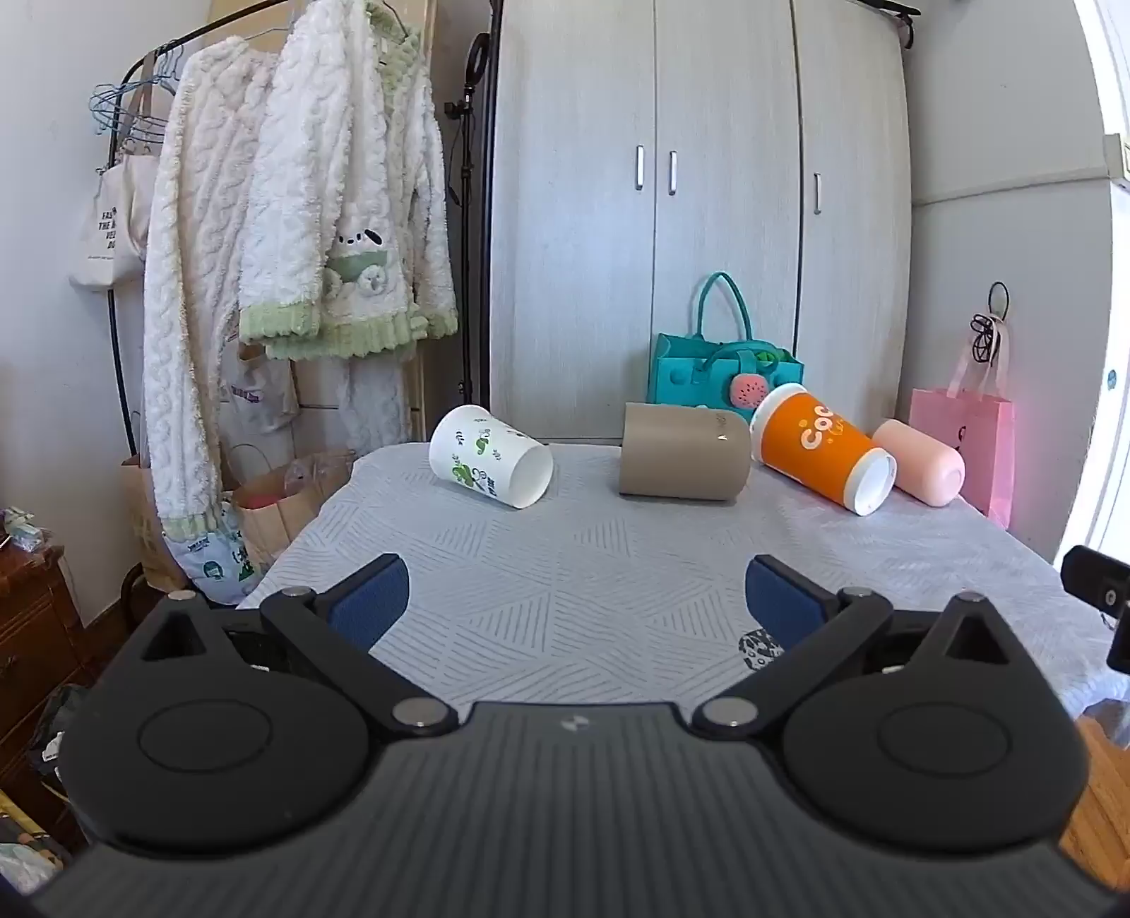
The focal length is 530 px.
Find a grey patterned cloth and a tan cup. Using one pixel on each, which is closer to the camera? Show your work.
Grey patterned cloth: pixel (590, 594), depth: about 29.8 cm
Tan cup: pixel (692, 454), depth: about 40.3 cm
Depths: 29.8 < 40.3
Answer: grey patterned cloth
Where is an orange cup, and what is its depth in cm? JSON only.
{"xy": [806, 441], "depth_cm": 43.9}
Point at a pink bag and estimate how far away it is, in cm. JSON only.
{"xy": [971, 422], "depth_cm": 83.9}
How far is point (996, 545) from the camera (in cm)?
34.1
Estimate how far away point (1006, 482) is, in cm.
75.2
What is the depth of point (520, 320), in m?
1.086
